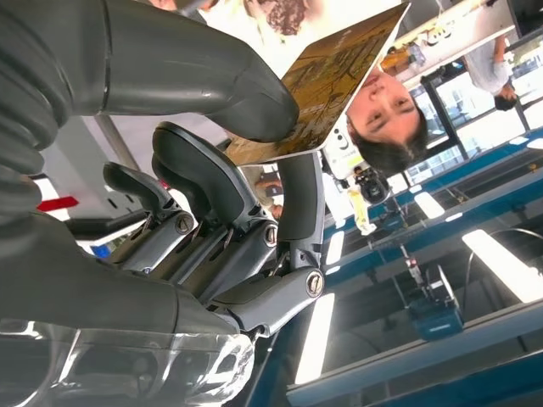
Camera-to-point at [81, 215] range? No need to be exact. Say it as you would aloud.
One hundred forty-seven centimetres.
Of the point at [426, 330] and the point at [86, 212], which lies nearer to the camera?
The point at [86, 212].
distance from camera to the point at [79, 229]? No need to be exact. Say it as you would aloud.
One hundred forty-eight centimetres.
